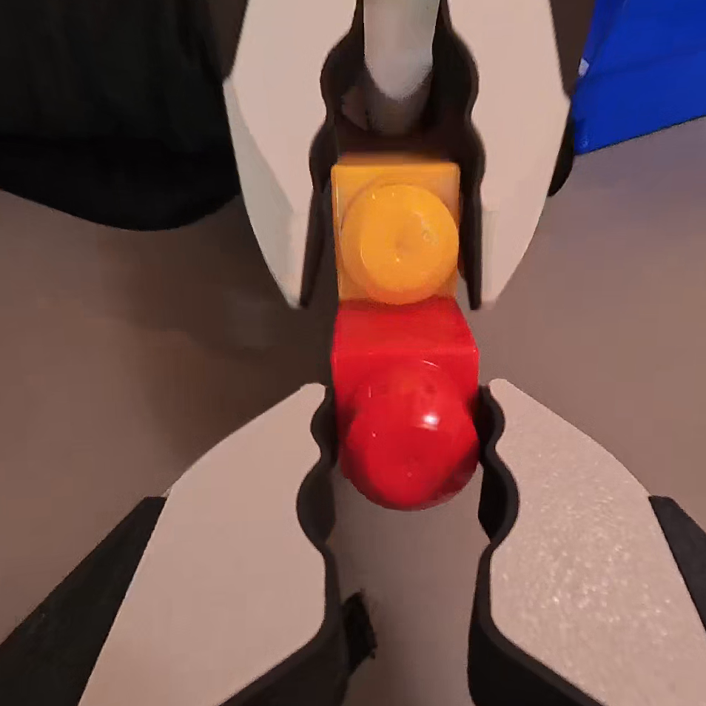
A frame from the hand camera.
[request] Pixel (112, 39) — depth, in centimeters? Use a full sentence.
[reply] From the viewpoint of this photo, pixel (112, 39) is 30.5 cm away.
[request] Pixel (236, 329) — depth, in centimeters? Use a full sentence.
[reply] From the viewpoint of this photo, pixel (236, 329) is 28.6 cm away.
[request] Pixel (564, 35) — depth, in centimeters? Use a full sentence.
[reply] From the viewpoint of this photo, pixel (564, 35) is 15.6 cm away.
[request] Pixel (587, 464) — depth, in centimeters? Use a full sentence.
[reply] From the viewpoint of this photo, pixel (587, 464) is 9.6 cm away.
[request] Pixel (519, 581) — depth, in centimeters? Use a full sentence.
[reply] From the viewpoint of this photo, pixel (519, 581) is 7.4 cm away.
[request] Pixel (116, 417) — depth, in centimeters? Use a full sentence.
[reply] From the viewpoint of this photo, pixel (116, 417) is 25.7 cm away.
